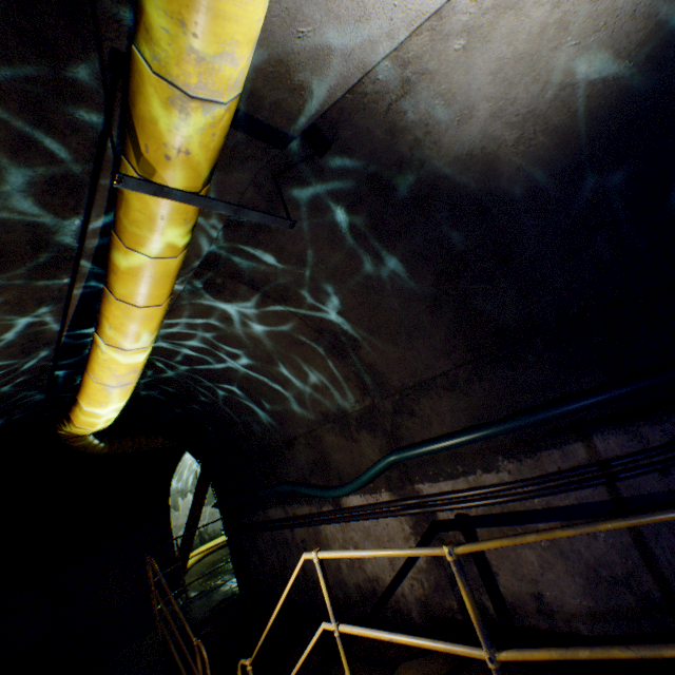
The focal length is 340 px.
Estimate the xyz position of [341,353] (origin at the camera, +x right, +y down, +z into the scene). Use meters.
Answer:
(0.04, 0.19, 3.83)

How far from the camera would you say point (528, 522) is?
2.87 m

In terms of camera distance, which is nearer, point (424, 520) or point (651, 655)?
point (651, 655)

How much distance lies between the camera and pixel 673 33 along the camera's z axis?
6.91ft

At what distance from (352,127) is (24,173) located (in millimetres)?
1877

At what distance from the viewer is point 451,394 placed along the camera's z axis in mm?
3236

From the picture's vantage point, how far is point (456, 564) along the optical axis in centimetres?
184

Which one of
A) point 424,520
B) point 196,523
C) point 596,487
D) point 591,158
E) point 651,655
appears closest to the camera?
point 651,655

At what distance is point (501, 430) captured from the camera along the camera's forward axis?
9.50ft

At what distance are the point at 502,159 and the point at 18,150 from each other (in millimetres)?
2877

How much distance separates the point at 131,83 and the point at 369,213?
5.60ft

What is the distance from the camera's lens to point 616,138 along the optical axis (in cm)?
241

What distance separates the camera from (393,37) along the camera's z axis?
68.3 inches

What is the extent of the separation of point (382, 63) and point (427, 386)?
8.53ft

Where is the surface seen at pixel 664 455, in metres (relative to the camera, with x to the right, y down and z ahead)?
(2.42, 0.87, 2.49)

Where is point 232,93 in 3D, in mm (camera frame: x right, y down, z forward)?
(-451, -1050, 1451)

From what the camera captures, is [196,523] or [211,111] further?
[196,523]

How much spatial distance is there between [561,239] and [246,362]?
3.69 metres

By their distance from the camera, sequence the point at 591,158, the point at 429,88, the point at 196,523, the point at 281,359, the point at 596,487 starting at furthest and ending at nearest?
the point at 196,523 → the point at 281,359 → the point at 596,487 → the point at 591,158 → the point at 429,88

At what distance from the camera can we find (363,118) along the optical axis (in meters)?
2.18

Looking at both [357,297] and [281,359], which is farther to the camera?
[281,359]

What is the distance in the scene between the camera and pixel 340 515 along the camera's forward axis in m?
4.48

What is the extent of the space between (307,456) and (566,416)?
330 centimetres
